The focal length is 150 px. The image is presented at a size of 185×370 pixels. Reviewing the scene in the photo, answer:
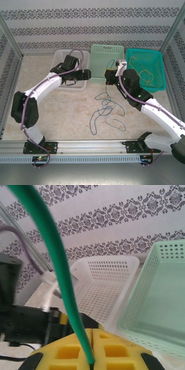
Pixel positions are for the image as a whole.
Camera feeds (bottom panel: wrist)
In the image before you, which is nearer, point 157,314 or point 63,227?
point 157,314

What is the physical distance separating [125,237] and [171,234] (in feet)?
0.493

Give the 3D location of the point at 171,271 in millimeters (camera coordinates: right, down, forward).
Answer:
(260, -21, 493)

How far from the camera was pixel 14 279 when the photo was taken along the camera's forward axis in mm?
202

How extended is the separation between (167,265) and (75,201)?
1.286 ft

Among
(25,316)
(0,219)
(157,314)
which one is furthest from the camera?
(0,219)

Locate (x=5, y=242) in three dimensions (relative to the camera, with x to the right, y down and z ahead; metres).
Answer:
(-0.418, -0.168, 0.723)

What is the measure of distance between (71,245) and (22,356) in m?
0.483

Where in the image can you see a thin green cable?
(58, 258)

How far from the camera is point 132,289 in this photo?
40.0cm

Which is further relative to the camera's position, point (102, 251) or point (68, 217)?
point (102, 251)

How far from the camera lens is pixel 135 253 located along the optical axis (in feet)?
1.939

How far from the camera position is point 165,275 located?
1.616 ft

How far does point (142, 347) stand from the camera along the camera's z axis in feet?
0.225

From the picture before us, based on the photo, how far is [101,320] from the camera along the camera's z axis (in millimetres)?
468

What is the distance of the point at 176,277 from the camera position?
468 millimetres

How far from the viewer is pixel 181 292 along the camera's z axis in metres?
0.426

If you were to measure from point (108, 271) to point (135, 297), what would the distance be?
177mm
